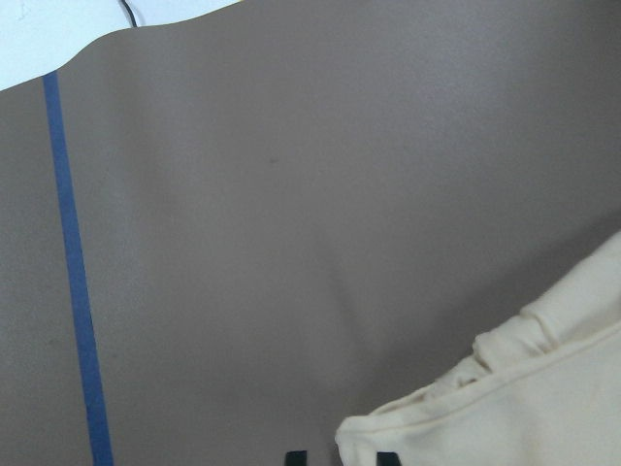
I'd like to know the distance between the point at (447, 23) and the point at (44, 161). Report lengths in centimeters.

I get 25.0cm.

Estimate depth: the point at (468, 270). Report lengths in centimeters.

Looks like 21.6cm.

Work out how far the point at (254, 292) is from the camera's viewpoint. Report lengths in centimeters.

Estimated at 22.7cm.

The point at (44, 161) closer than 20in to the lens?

Yes.

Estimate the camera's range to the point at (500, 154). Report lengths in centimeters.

Close to 23.1cm.

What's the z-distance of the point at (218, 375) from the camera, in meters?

It's about 0.218m away.

